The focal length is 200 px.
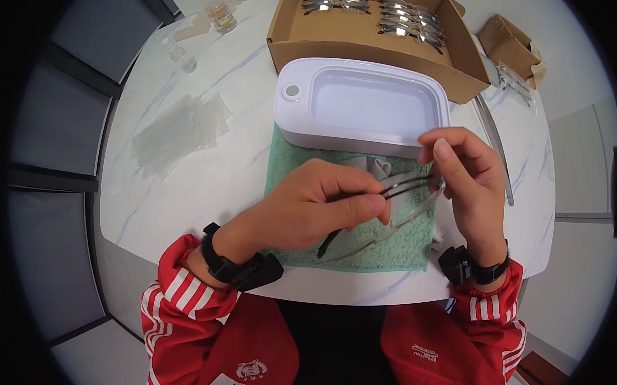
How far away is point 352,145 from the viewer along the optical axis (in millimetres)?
259

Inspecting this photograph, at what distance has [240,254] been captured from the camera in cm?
18.6

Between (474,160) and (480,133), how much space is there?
211 millimetres

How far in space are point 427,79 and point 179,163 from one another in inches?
15.29

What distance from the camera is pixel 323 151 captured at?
26.8 cm

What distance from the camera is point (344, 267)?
26.0cm

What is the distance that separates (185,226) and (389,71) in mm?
372

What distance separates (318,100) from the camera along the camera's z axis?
237 millimetres

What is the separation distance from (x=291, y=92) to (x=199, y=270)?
0.746 ft

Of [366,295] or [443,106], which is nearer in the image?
[443,106]

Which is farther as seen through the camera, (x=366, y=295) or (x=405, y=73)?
(x=366, y=295)

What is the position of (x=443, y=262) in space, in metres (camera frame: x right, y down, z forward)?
(0.168, 0.089, 0.202)

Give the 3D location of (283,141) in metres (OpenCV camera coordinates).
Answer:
(-0.035, -0.071, 0.273)

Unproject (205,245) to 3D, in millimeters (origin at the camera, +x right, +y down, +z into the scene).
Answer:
(-114, 58, 197)

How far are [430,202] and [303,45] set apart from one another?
0.27 metres

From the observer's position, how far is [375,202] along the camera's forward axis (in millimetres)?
160

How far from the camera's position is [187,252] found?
22.5 centimetres

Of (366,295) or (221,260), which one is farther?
(366,295)

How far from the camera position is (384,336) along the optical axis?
23.3 centimetres

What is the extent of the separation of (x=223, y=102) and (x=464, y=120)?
0.41m

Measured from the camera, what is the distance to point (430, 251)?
25.3 cm
